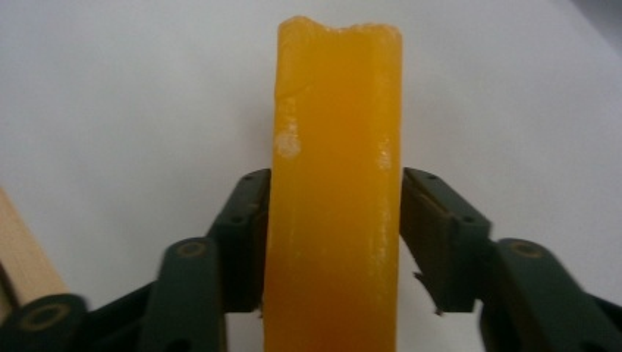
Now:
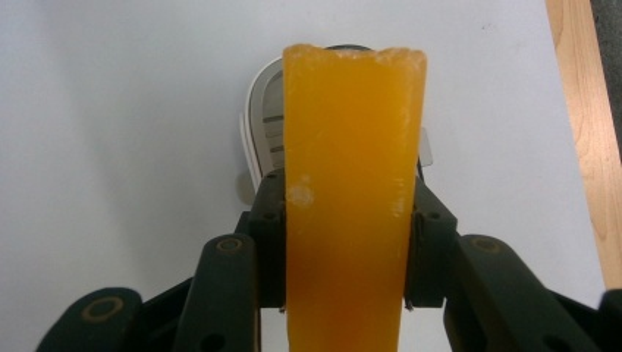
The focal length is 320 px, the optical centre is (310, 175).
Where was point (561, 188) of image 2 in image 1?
out of view
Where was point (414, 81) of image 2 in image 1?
moved
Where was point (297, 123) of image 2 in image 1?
moved
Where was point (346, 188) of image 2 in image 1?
moved
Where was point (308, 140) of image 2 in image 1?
moved
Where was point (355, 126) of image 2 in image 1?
moved
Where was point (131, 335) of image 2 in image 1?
on the gripper
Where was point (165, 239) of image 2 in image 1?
[481, 84]
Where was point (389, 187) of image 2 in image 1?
moved
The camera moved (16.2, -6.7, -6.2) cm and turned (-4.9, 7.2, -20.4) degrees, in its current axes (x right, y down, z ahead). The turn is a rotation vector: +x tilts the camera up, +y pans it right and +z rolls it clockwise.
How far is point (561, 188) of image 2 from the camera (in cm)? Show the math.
In image 1: out of view, so can't triangulate
Estimated depth ≈ 24.6 cm
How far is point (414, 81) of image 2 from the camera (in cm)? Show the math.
In image 1: it moved, so can't triangulate
Estimated depth ≈ 6.7 cm
